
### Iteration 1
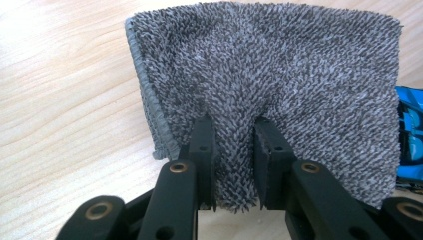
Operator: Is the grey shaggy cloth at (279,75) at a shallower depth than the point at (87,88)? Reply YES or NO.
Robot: YES.

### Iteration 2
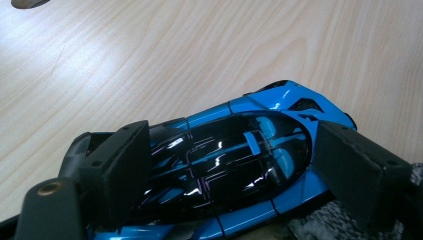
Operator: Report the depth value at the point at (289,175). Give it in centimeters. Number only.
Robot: 9.9
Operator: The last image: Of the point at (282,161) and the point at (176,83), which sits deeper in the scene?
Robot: point at (176,83)

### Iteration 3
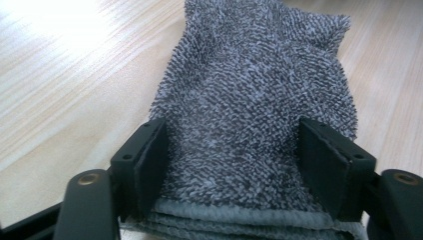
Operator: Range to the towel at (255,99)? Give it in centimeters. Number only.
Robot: 10.1

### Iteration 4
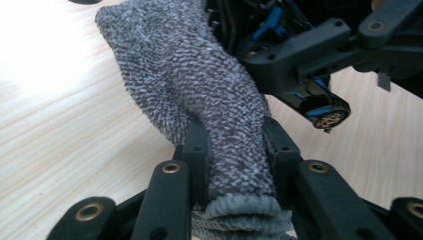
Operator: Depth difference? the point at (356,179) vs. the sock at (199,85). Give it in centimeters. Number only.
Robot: 13.3
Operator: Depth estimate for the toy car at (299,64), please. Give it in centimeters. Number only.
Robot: 8.8
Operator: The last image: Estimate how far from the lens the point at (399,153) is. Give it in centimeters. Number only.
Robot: 27.0
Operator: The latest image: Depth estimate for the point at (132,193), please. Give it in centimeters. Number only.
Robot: 16.7
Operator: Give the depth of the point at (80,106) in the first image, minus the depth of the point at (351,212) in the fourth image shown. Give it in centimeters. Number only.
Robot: 11.4
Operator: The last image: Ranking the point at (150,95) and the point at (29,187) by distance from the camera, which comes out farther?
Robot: point at (29,187)
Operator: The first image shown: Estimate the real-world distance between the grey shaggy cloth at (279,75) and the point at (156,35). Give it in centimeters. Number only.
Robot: 6.2
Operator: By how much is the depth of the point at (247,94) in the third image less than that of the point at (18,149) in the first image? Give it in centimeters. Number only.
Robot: 5.2
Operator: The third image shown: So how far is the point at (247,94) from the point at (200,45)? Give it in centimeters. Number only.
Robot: 4.1
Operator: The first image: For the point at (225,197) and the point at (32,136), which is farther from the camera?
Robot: point at (32,136)
